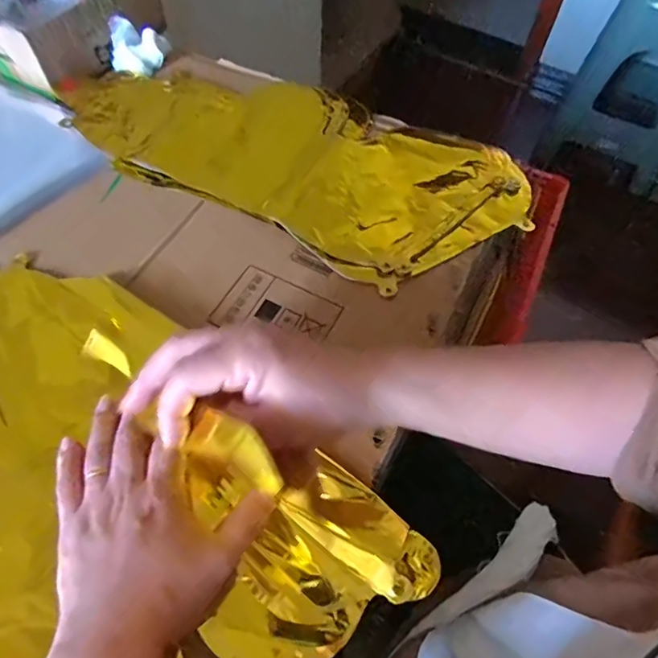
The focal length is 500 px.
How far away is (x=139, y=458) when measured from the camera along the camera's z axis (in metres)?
0.309

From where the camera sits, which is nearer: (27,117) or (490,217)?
(490,217)

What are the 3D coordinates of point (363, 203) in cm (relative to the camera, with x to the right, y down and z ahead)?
(3.3, -11.9, 47.1)

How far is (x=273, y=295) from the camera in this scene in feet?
1.340

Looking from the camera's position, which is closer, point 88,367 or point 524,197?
point 88,367

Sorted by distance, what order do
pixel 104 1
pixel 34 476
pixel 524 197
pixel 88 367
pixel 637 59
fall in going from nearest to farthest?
pixel 34 476
pixel 88 367
pixel 524 197
pixel 104 1
pixel 637 59

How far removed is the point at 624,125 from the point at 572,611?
1.713 m

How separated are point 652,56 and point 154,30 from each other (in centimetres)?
141.9

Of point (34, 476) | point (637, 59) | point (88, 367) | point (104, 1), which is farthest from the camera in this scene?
point (637, 59)

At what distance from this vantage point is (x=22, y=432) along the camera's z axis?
13.51 inches

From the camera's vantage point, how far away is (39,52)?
1.656 ft

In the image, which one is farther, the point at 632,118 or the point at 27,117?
the point at 632,118

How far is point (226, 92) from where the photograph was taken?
550mm

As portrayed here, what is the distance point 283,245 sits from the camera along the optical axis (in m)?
0.433

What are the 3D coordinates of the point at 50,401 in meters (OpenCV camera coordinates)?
(-0.198, 0.052, 0.356)

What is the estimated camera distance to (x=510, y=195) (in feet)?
1.568

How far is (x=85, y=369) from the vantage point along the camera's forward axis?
0.365m

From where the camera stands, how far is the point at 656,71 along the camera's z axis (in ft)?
4.576

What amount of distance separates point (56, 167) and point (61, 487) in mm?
340

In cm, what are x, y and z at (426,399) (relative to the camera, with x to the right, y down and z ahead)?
(5.3, 3.8, 27.2)

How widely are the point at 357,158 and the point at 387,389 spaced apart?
0.304 meters

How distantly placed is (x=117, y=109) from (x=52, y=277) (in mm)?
218

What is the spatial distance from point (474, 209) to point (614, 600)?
324 mm
